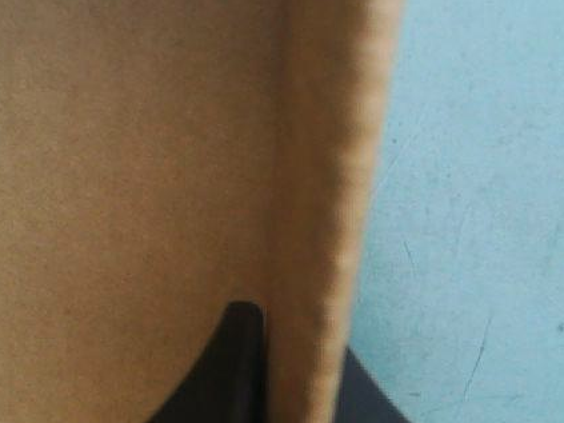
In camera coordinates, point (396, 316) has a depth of 12.4 inches.
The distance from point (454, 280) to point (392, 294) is 1.2 inches.
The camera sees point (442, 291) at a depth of 12.5 inches.
